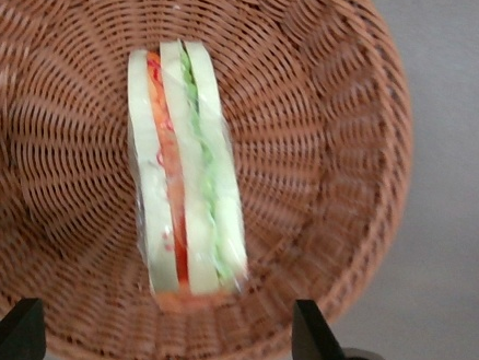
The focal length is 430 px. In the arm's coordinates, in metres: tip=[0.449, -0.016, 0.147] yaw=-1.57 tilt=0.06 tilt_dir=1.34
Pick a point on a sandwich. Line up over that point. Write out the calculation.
Sandwich: pixel (191, 224)
Spot straight below the gripper: (178, 280)
Offset right in the image: about 0.006 m
Offset up in the image: about 0.024 m
Image right, in the arm's axes = (cos(yaw), sin(yaw)) = (cos(-1.57), sin(-1.57)) = (0.001, -1.000)
Image up, in the arm's axes = (-sin(yaw), cos(yaw)) = (1.000, 0.001)
Move = offset right * image right + offset up * image up = 0.006 * (0.001, -1.000) + 0.024 * (1.000, 0.001) = (0.024, -0.006) m
New position = tip + move = (0.449, -0.016) + (0.024, -0.006) = (0.473, -0.022) m
Distance to move = sqrt(0.024^2 + (-0.006)^2) = 0.025 m
Lined up before the move (within 0.02 m)? 0.025 >= 0.02, so no
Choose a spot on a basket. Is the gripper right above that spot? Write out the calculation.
Basket: pixel (21, 104)
Spot straight below the gripper: (178, 280)
Offset right in the image: about -0.119 m
Offset up in the image: about 0.079 m
Image right, in the arm's axes = (cos(yaw), sin(yaw)) = (cos(-1.57), sin(-1.57)) = (0.001, -1.000)
Image up, in the arm's axes = (-sin(yaw), cos(yaw)) = (1.000, 0.001)
Move = offset right * image right + offset up * image up = -0.119 * (0.001, -1.000) + 0.079 * (1.000, 0.001) = (0.079, 0.119) m
New position = tip + move = (0.449, -0.016) + (0.079, 0.119) = (0.528, 0.103) m
Distance to move = sqrt(0.079^2 + 0.119^2) = 0.143 m
Lined up (within 0.02 m)? 0.143 >= 0.02, so no
